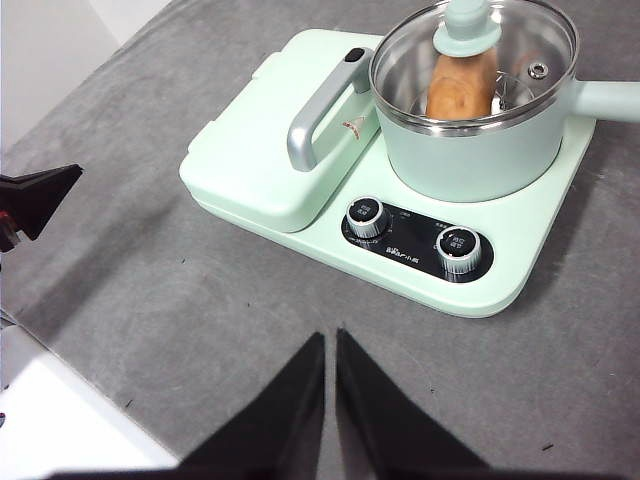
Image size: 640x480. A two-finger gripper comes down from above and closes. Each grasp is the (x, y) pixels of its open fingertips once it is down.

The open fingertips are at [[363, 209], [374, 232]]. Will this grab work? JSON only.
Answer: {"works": false, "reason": "too_narrow"}

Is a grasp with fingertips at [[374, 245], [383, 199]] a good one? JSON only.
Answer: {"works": false, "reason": "blocked"}

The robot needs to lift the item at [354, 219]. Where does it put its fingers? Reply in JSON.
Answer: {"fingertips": [[355, 192], [392, 247]]}

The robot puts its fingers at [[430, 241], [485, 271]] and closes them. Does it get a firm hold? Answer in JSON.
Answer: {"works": true}

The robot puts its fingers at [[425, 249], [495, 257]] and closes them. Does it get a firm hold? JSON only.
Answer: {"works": true}

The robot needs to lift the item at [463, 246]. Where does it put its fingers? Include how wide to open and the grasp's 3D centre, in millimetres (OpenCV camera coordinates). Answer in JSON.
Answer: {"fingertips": [[424, 255], [495, 250]], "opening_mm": 55, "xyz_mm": [104, 12, 360]}

